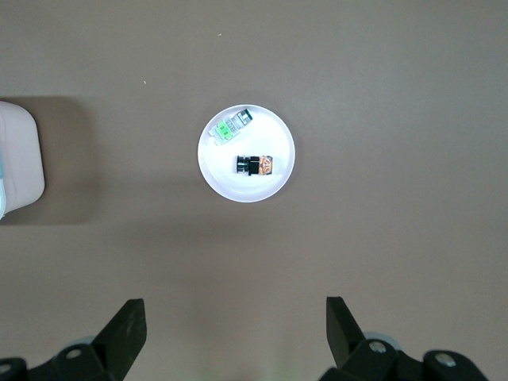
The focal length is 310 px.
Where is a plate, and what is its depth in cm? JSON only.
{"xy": [267, 136], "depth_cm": 59.0}
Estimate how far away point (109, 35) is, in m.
0.573
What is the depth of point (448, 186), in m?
0.596
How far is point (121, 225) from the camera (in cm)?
63.5
